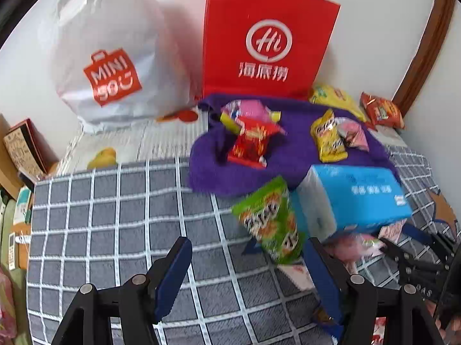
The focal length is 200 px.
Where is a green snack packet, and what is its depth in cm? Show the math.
Location: (270, 220)
Opposite edges: (254, 192), (299, 258)
Size in the image = sqrt((299 - 254)^2 + (258 - 192)^2) = 80 px
Physical size: about 8.4 cm
Depth = focal length * physical size / size in the image = 200 * 8.4 / 80 = 21.0 cm
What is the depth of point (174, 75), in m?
0.281
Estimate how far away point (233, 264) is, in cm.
19.6
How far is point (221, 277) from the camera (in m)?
0.186
